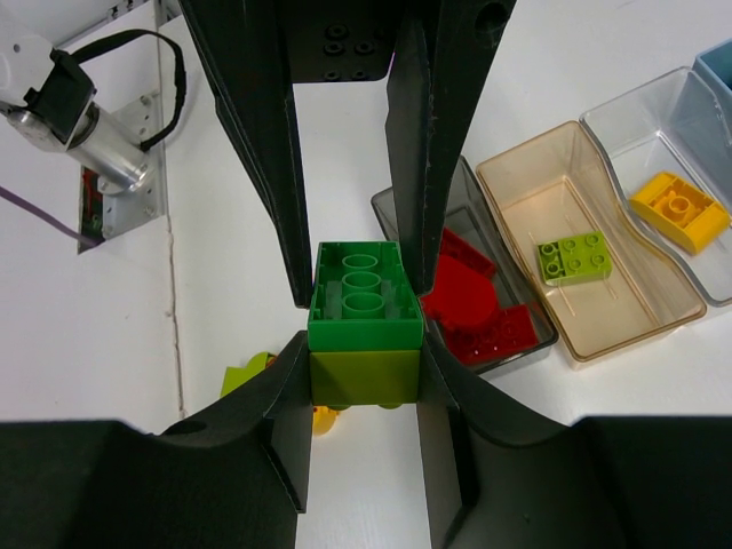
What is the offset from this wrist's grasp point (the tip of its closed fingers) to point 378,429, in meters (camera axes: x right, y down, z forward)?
(0.006, 0.098, 0.212)

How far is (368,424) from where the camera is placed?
1.194 feet

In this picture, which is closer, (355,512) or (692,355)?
(692,355)

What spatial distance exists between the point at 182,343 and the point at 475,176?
0.324 m

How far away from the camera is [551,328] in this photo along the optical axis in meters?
0.283

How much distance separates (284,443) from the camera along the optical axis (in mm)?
86

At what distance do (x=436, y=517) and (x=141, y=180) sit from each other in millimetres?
558

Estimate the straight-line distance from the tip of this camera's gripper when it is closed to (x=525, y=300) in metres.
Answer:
0.220

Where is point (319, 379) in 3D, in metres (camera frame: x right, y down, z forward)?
(-0.016, 0.028, 0.129)

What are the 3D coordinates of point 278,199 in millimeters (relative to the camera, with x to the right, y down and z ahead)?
(-25, -21, 117)

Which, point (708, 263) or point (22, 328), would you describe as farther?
point (22, 328)

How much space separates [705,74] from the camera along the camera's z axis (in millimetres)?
299

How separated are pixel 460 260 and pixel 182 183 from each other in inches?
13.97

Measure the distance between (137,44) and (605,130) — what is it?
0.643 meters

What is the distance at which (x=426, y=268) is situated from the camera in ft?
0.454

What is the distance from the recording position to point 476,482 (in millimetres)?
64

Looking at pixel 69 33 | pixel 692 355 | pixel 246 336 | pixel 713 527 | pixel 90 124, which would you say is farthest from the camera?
pixel 69 33

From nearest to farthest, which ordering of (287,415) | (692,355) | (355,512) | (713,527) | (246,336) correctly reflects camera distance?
(713,527), (287,415), (692,355), (355,512), (246,336)

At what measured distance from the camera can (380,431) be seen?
359mm

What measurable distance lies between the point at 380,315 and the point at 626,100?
30.3cm

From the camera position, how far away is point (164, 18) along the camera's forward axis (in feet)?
2.218

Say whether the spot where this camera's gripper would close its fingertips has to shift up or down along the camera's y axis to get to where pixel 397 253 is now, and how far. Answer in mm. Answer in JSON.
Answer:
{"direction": "up", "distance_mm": 31}

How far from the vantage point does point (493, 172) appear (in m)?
0.344

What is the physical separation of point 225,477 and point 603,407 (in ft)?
1.065

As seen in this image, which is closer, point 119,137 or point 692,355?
point 692,355

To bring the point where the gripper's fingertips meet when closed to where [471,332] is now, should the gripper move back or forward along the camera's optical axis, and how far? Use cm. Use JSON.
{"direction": "forward", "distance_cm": 17.5}

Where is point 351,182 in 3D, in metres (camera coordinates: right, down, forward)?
(-0.023, -0.098, 0.451)
